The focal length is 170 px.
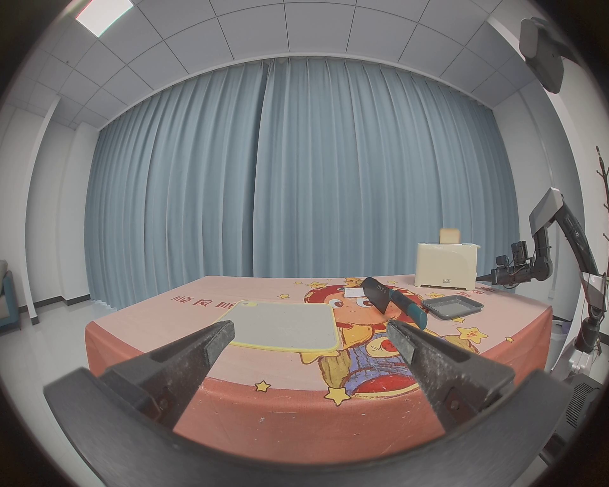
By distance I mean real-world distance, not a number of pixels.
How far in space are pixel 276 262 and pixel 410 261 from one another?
1077 mm

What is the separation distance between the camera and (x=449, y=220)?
1.199m

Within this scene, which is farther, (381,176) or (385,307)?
(381,176)

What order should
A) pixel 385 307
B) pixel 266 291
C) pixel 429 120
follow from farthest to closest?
pixel 429 120
pixel 266 291
pixel 385 307

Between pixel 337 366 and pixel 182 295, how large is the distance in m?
0.507

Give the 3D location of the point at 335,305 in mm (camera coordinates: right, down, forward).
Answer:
(83, 170, 430)

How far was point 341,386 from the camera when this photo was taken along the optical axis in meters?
0.163

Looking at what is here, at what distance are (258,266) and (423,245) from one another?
1034 millimetres

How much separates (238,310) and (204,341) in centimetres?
35.4

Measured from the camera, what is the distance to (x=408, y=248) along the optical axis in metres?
1.219

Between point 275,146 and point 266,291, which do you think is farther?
point 275,146

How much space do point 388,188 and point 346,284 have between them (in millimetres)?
969

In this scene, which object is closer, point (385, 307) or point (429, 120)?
point (385, 307)

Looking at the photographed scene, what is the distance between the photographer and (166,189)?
1.231 m

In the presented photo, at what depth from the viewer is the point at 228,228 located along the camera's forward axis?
120.8cm

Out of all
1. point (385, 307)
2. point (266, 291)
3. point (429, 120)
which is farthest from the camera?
point (429, 120)

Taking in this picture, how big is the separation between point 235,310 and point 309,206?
3.144 feet

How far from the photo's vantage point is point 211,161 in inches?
47.98

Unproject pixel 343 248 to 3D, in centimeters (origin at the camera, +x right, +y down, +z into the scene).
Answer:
(29.2, 4.6, 121.5)

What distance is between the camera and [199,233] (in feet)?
4.012

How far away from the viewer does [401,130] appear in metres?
1.191

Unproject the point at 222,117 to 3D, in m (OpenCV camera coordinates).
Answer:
(-0.760, -1.152, 1.209)

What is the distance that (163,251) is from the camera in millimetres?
1245
